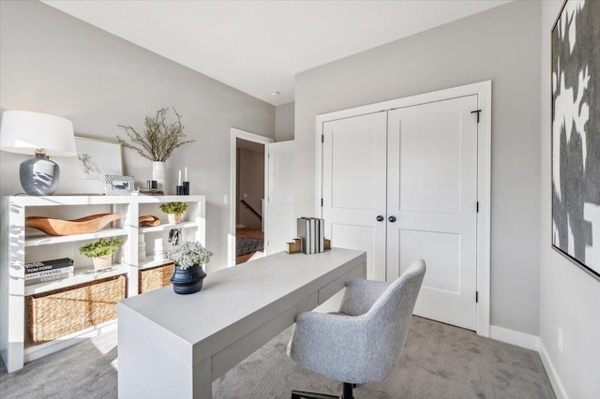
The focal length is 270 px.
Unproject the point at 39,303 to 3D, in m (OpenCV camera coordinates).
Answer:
(-1.82, 0.73, 1.88)

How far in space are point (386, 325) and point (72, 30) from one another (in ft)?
10.6

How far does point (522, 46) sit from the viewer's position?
206cm

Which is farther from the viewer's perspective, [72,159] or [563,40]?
[72,159]

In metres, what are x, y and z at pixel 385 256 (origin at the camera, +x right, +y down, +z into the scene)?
(0.86, 0.57, 2.71)

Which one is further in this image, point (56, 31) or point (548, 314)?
point (56, 31)

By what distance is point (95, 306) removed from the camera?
2.18 m

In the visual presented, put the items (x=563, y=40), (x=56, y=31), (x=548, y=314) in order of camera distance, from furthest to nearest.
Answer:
(x=56, y=31)
(x=548, y=314)
(x=563, y=40)

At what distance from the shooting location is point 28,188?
6.09 feet

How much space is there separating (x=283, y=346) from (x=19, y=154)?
2469 mm

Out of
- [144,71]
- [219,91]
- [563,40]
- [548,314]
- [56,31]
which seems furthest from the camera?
[219,91]

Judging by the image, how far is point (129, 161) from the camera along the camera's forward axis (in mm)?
2682

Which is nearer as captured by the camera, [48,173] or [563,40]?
[563,40]

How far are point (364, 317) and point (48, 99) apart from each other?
281cm

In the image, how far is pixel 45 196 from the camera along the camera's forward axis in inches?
75.2

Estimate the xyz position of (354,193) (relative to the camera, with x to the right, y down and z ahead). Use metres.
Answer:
(0.59, -0.07, 2.90)

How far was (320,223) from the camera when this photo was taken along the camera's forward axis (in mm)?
1872

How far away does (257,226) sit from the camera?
28.1 ft

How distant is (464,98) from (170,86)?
2.98 metres

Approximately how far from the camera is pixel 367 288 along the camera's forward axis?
156 centimetres

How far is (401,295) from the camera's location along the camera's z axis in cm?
106

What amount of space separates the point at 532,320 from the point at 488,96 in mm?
1777

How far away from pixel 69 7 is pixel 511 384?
4176 millimetres
